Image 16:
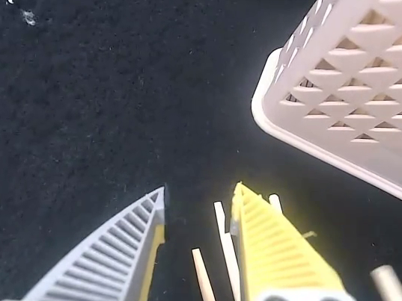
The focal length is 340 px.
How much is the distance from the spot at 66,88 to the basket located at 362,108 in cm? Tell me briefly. roughly 16.0 cm
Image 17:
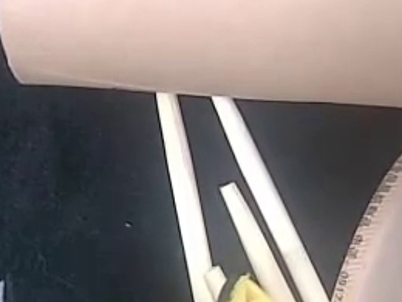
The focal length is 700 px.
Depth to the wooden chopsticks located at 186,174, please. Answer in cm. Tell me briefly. About 16.7 cm from the camera.
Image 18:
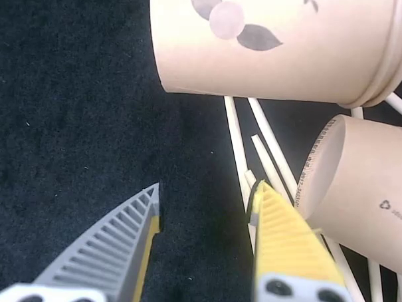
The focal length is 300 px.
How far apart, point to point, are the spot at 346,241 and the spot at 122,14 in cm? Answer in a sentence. It's about 16.0 cm.
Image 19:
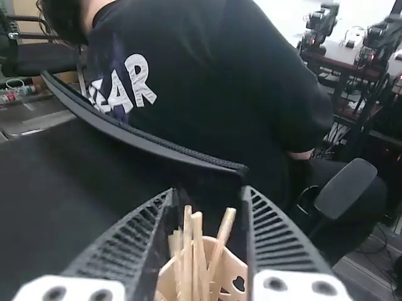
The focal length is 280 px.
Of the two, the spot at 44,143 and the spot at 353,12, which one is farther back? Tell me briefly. Farther: the spot at 353,12
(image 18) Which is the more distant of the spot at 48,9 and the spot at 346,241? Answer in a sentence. I think the spot at 48,9.
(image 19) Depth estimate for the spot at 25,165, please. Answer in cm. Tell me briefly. 44.9 cm from the camera.
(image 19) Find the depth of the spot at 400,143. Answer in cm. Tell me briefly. 129.1 cm, roughly.
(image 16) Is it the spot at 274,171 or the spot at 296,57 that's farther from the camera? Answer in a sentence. The spot at 274,171, it's more distant.
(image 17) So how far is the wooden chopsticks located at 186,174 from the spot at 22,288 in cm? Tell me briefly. About 4.7 cm, straight-line.
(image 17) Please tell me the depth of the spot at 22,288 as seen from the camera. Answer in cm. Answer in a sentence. It's roughly 15.8 cm from the lens.
